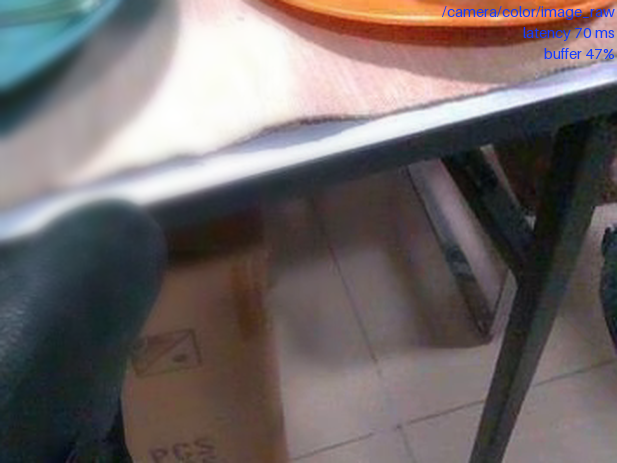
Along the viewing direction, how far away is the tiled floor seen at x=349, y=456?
~85.3 cm.
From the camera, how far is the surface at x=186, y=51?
~26.8 cm.
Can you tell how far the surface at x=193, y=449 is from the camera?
~69.5 cm.
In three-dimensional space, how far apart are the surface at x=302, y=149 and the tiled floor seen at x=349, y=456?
~68.7 cm.
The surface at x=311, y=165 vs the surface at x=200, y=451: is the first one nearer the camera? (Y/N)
Y.
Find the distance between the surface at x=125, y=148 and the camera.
~23.7 cm.
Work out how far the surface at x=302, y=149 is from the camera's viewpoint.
~23.5 cm.
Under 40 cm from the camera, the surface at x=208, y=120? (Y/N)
Y.
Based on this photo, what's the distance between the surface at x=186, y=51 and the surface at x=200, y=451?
~52.5 cm.
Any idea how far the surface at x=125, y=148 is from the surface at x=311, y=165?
~6.3 cm.
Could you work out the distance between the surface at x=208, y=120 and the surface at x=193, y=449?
~52.0 cm.
